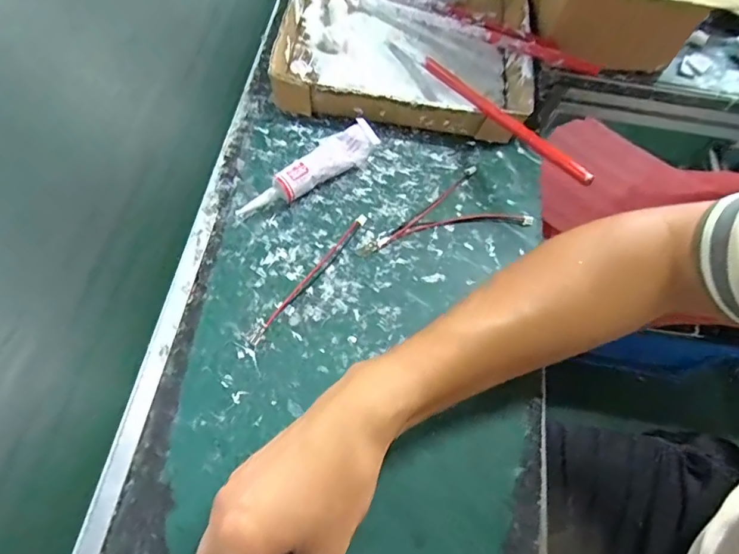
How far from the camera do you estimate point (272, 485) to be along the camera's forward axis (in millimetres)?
222

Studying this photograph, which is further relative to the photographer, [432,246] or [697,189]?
[697,189]

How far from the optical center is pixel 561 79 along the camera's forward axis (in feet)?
1.60

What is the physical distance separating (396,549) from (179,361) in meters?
0.19

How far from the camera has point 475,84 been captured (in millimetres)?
491

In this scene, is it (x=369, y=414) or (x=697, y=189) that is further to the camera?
(x=697, y=189)

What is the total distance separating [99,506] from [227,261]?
0.596 feet

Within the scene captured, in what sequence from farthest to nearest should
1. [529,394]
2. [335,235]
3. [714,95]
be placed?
1. [714,95]
2. [335,235]
3. [529,394]

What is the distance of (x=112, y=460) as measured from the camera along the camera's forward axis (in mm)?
297

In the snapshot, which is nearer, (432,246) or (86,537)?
(86,537)

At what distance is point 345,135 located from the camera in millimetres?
406

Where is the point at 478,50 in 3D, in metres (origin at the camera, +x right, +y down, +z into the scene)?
(0.113, -0.234, 0.473)

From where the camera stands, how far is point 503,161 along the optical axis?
42.7 cm

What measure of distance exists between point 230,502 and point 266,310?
14.7 cm

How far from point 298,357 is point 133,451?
121mm

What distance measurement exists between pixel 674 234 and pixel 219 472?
12.60 inches

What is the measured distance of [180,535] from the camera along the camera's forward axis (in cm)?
28.0

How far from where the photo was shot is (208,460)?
0.981ft

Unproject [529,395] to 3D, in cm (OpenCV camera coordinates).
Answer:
(11.7, 8.6, 33.6)

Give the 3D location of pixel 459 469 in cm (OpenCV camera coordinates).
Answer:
(6.0, 13.0, 30.9)

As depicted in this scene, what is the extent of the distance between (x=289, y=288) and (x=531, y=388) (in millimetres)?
195

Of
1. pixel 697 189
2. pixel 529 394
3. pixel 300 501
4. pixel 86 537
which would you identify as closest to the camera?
pixel 300 501

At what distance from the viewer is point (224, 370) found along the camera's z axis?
323 millimetres
